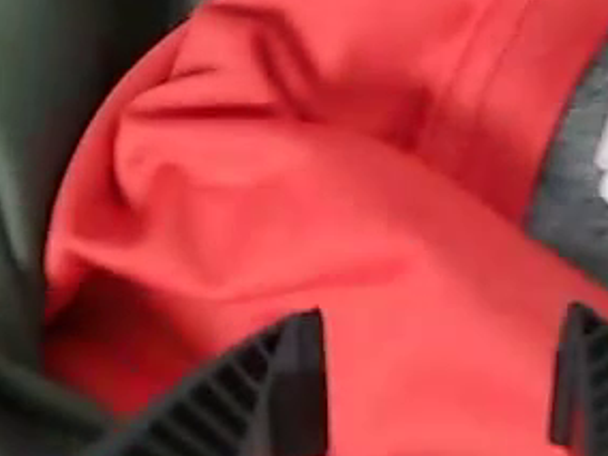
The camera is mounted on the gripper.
distance the spot at column 270, row 377 and the spot at column 11, row 311
[1] 44.8 centimeters [2] 12.6 centimeters [3] 19.3 centimeters [4] 29.4 centimeters

[2]

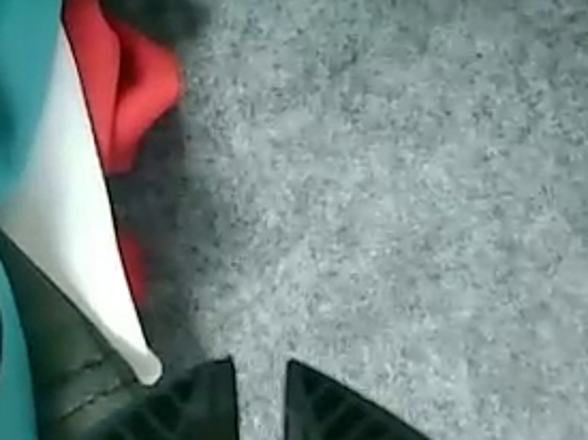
distance the spot at column 11, row 231 and the spot at column 227, row 186
[1] 8.1 centimeters [2] 5.0 centimeters [3] 13.2 centimeters

[2]

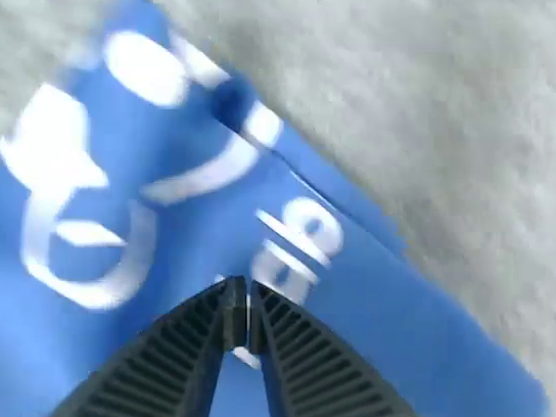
distance the blue printed shirt located at column 380, row 309 and the spot at column 430, row 212
[1] 4.0 centimeters [2] 2.0 centimeters [3] 7.8 centimeters

[1]

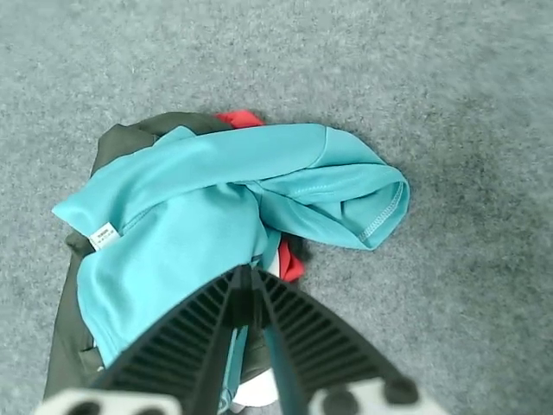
distance the dark shirt located at column 65, row 347 and the red shirt located at column 238, row 118
[1] 6.2 centimeters [2] 20.6 centimeters [3] 9.2 centimeters [4] 13.8 centimeters

[2]

